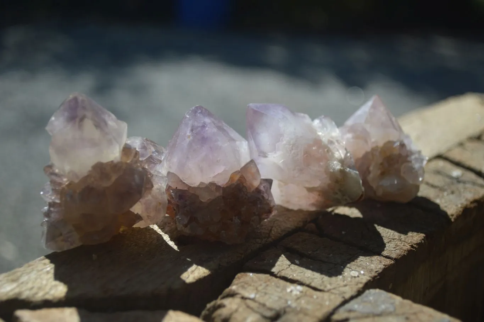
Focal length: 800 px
The mineral specimen located at (98, 177) appears at a camera distance of 27.2 centimeters.
The cloudy white crystal located at (214, 180) sits 28.7 centimeters from the camera.
From the camera's viewpoint, the closer of the point at (76, 155) and the point at (305, 225) is the point at (76, 155).
The point at (144, 158) sits 28.9 centimeters from the camera.
